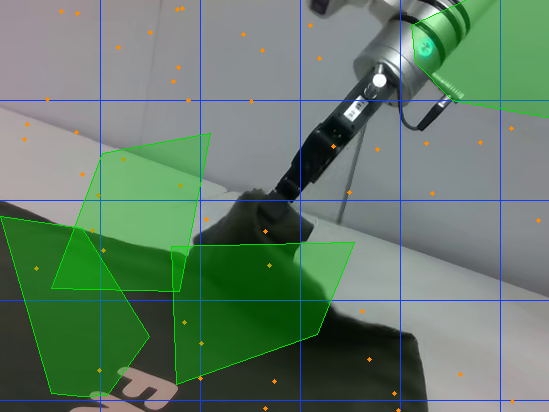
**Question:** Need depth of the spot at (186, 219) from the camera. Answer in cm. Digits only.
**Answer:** 76.7

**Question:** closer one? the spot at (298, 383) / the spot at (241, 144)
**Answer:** spot at (298, 383)

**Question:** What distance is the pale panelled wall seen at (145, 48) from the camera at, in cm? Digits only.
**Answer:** 95.5

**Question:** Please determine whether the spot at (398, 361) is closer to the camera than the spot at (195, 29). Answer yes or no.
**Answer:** yes

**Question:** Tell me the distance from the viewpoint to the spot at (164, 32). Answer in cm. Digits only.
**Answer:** 93.7

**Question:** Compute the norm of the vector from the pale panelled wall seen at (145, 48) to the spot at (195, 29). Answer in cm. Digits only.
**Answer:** 9.3

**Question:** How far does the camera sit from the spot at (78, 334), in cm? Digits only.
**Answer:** 46.2

